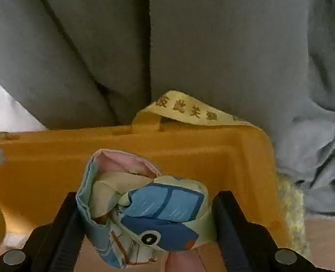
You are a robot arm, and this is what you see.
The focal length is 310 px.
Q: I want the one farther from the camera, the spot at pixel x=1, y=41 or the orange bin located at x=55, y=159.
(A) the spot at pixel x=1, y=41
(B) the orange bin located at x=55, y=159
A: (B)
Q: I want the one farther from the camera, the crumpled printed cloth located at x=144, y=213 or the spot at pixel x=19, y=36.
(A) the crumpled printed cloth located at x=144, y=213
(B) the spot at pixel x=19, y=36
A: (B)
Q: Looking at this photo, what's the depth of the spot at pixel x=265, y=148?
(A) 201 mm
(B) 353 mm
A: (A)
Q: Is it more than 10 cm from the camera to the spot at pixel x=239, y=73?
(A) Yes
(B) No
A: (A)
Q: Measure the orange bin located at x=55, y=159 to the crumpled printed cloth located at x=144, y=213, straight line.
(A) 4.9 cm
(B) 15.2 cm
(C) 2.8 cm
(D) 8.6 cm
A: (B)
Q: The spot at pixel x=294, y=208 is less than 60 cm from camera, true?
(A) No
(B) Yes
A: (B)
